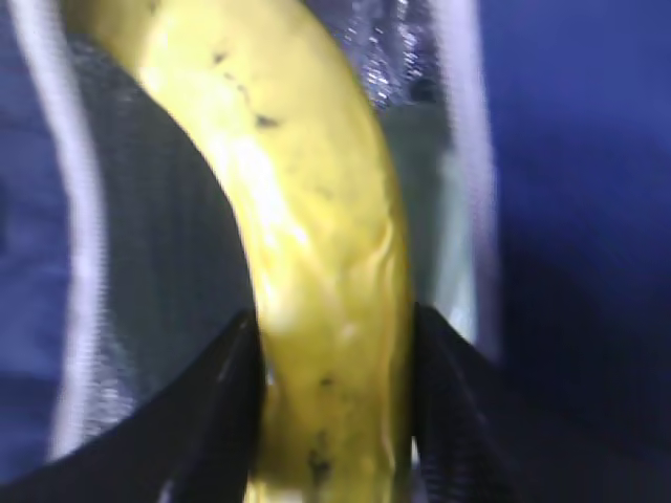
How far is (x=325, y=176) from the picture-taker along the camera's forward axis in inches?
3.59

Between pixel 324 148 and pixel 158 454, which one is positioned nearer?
pixel 158 454

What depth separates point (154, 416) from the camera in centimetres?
7.5

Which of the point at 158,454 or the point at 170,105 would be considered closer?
the point at 158,454

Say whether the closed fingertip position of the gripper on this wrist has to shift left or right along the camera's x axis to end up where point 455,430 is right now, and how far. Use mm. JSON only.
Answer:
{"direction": "right", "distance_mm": 19}

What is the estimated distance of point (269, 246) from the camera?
93mm

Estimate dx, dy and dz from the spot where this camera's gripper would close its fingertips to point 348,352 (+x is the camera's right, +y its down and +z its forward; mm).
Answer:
(3, -4, -28)

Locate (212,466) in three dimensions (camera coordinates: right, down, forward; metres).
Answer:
(-0.018, 0.033, 0.073)

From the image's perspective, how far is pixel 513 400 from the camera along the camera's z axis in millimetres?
79

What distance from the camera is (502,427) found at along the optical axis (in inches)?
2.82

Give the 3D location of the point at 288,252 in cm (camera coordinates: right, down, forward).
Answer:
(-0.9, 0.4, 9.2)

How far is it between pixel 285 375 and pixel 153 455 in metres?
0.03

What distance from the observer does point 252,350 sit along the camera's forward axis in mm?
100

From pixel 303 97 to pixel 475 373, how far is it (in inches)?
2.20

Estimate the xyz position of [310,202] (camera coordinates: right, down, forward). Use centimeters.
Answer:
(-0.5, -0.5, 9.1)

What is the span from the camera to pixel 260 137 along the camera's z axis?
0.09 metres

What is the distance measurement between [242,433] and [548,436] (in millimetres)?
53

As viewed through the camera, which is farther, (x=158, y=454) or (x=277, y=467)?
(x=277, y=467)

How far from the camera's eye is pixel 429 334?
0.330 feet

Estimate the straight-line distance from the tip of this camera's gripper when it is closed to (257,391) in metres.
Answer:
0.02

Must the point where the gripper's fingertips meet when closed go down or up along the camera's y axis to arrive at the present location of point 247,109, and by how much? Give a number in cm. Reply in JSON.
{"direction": "up", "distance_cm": 4.7}

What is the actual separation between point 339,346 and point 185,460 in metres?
0.04

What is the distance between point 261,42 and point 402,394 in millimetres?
70

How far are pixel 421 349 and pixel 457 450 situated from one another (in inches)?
0.94

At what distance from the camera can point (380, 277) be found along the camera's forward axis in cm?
9.4
